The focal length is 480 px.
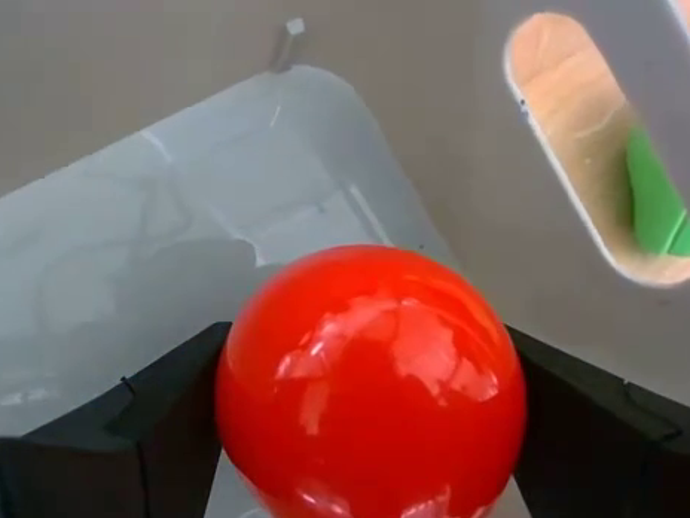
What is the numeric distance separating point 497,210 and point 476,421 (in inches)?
2.31

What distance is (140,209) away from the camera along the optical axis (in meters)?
0.114

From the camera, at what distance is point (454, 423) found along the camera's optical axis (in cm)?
7.0

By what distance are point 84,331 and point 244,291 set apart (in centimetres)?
3.9

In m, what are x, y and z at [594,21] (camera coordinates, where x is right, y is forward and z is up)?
(0.039, 0.077, 0.037)

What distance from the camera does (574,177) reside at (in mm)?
158

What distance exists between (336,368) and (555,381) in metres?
0.036

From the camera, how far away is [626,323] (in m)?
0.103

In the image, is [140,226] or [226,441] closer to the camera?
[226,441]

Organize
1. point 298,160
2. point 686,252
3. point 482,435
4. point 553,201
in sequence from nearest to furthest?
point 482,435 < point 553,201 < point 298,160 < point 686,252

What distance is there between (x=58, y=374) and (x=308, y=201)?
0.240ft

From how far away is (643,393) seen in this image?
0.073 m

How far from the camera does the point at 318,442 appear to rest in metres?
0.069

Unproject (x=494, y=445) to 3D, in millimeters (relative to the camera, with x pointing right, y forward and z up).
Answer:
(22, 73, -28)

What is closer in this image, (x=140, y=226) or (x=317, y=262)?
(x=317, y=262)

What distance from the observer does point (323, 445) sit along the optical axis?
0.069 m

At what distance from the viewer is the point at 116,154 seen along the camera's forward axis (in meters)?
0.112

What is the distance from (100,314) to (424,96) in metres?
0.092

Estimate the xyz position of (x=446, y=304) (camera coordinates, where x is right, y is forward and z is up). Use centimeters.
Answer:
(1.6, 7.6, -0.7)

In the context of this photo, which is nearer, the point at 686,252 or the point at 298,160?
the point at 298,160

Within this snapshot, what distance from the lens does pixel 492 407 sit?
0.074m

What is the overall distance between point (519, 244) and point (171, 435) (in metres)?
0.086

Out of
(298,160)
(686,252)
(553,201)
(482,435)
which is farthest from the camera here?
(686,252)
